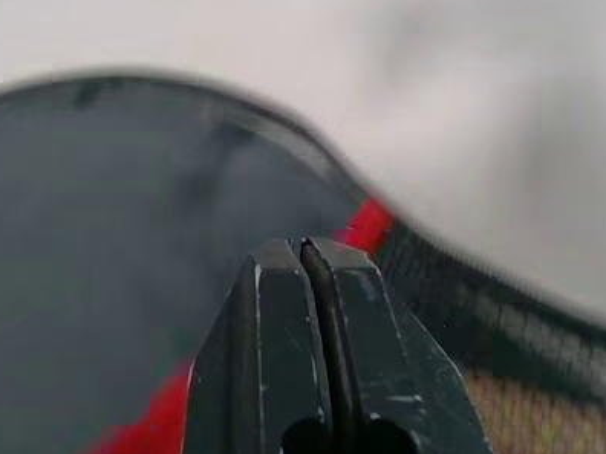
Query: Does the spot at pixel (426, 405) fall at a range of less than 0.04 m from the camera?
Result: no
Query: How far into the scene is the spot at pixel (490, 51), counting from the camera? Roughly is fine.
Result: Approximately 30 cm.
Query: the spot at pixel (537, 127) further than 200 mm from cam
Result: yes
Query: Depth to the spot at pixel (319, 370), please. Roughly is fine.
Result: It's 7 cm away.
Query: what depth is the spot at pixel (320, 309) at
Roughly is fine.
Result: 7 cm or so.
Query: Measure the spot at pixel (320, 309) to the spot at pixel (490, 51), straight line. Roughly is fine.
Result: They're about 26 cm apart.
